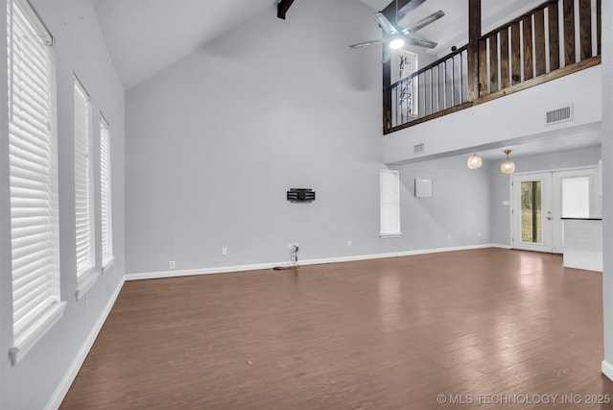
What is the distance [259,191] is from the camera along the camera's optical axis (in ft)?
20.7

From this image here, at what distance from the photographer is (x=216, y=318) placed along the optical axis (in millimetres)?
3532

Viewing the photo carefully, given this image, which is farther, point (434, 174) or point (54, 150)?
point (434, 174)

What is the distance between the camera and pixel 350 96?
7333 mm

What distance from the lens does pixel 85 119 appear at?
3000mm

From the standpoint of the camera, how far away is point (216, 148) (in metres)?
6.00

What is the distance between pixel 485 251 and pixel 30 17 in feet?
31.8

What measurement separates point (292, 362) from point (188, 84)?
520cm

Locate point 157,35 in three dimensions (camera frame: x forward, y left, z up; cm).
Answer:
(422, 197, 225)

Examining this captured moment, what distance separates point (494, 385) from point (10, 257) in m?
2.84

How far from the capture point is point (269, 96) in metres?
6.47

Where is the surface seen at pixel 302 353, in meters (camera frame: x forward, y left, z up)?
(2.65, 0.03, -1.24)

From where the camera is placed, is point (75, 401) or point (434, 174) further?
point (434, 174)

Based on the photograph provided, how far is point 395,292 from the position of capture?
456cm

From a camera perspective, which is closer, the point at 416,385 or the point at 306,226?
the point at 416,385

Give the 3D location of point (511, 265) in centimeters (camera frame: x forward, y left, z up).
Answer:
(656, -424, -125)

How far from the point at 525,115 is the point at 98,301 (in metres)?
5.84

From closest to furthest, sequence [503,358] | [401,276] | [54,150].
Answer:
[54,150]
[503,358]
[401,276]

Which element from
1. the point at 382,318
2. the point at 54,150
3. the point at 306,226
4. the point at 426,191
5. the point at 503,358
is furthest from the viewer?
the point at 426,191

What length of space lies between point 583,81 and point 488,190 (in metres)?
6.16

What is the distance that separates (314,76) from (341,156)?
182 cm

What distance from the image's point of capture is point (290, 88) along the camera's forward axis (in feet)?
21.9

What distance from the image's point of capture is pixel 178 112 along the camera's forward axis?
5.76m
